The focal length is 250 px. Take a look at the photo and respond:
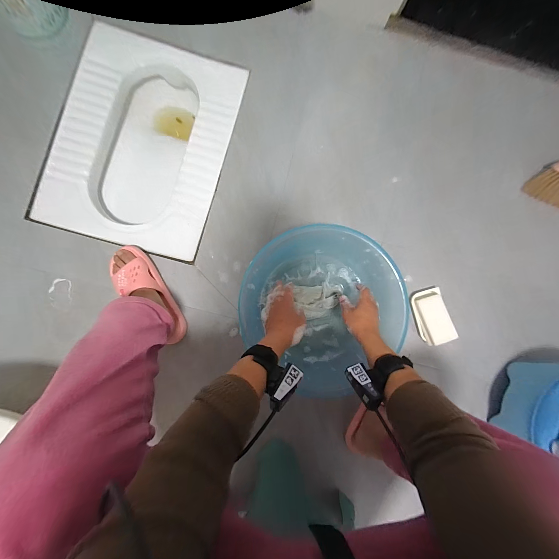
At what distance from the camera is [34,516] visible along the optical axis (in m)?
0.202

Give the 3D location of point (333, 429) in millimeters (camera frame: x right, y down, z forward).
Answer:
(143, 399, 667)

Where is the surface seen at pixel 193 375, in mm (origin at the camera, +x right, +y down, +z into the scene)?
(-218, 243, 636)

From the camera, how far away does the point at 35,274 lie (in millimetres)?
626

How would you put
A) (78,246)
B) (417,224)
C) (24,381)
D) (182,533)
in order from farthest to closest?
(417,224) > (78,246) > (24,381) > (182,533)

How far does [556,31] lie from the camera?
0.779 meters

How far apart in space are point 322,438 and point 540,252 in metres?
0.850

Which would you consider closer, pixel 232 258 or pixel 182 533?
pixel 182 533

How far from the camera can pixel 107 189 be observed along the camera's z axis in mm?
720

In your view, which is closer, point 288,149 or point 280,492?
point 280,492

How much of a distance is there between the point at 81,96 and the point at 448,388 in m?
1.235

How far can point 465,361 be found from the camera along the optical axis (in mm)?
687

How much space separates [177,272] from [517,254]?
3.304 feet

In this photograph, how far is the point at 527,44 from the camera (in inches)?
31.77

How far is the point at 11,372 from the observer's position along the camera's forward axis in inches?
20.53

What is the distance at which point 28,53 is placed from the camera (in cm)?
63.2

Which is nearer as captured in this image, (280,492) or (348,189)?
(280,492)

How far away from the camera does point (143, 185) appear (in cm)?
80.7

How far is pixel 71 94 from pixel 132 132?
148mm

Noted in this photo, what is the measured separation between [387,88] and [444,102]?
16.3 cm

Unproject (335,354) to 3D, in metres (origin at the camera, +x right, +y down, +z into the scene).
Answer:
(0.146, 0.196, 0.655)

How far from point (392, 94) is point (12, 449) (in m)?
1.034

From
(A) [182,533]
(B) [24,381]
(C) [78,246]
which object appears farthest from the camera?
(C) [78,246]
